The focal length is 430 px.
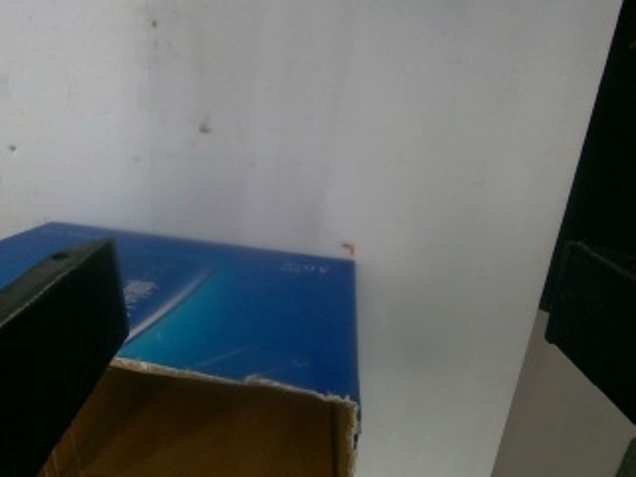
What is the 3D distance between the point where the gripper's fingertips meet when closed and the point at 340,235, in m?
0.21

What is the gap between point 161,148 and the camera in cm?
31.0

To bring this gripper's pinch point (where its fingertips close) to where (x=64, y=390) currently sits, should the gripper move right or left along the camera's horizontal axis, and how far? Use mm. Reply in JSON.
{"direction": "left", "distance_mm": 47}

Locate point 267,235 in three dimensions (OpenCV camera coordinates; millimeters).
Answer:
(-39, -2, 326)

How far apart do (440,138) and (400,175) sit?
36 millimetres

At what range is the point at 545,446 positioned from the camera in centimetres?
115.4

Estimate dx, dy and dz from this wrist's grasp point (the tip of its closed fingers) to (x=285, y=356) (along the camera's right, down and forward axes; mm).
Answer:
(-18, 46, 79)

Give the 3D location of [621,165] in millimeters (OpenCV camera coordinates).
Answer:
(267, -64, 395)

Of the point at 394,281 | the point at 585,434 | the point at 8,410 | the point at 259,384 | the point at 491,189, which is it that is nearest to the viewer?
the point at 8,410

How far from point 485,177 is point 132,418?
0.28 m

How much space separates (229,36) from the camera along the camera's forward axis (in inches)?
11.24

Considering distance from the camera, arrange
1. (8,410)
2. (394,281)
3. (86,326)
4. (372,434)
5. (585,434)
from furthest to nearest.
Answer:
(585,434) → (372,434) → (394,281) → (86,326) → (8,410)

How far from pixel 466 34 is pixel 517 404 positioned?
1082 mm

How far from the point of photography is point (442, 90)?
0.29 metres

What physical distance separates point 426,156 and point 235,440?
22.5 centimetres

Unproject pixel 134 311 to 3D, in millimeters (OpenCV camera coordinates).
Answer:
(-94, 37, 215)

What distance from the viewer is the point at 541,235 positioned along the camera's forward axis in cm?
31.6

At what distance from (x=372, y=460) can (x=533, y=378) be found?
2.840ft

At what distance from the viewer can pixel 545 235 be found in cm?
31.6

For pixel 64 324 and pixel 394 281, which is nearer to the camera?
pixel 64 324

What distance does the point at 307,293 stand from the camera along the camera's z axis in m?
0.26

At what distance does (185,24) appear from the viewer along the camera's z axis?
0.28 metres

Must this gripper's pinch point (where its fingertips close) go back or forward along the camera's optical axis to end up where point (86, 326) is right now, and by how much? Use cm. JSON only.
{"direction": "back", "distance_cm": 3.4}

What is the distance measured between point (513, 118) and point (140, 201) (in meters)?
0.27

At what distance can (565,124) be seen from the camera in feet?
0.96

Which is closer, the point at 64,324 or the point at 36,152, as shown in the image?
the point at 64,324

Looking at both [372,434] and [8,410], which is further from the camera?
[372,434]
